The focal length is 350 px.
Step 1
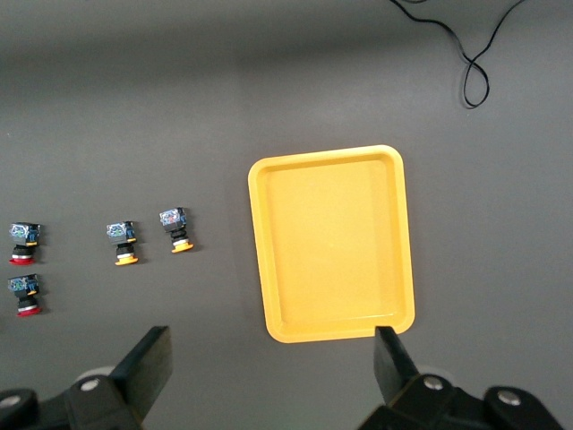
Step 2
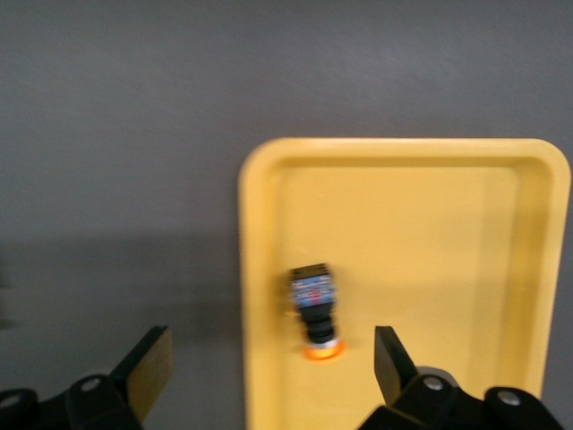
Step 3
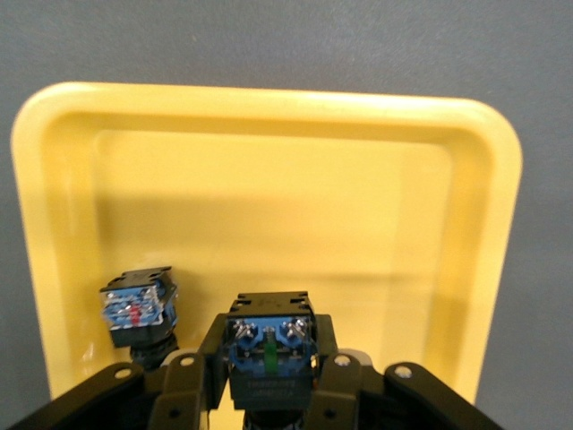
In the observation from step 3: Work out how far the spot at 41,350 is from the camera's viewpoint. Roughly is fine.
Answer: 0.24 m
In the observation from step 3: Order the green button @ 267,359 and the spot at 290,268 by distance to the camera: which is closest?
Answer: the green button @ 267,359
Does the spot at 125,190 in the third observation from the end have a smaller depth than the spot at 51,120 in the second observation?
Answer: no
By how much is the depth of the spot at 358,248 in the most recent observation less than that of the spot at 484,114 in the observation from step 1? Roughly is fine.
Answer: 0.37 m
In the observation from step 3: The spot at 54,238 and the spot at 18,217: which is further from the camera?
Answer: the spot at 18,217
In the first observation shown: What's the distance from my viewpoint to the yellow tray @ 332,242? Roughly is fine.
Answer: 0.63 m
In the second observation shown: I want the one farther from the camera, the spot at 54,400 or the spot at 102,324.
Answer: the spot at 102,324
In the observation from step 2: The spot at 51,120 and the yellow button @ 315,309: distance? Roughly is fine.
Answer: 0.27 m
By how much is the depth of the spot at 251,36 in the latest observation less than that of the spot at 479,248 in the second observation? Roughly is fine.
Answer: 0.13 m
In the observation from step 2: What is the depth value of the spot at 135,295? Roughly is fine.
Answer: 0.31 m
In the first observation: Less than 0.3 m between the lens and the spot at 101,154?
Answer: no
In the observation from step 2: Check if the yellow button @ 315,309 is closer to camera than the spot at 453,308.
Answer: yes
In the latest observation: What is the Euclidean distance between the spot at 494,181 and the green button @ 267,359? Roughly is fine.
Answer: 0.15 m
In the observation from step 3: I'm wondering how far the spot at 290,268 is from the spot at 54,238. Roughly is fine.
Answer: 0.14 m
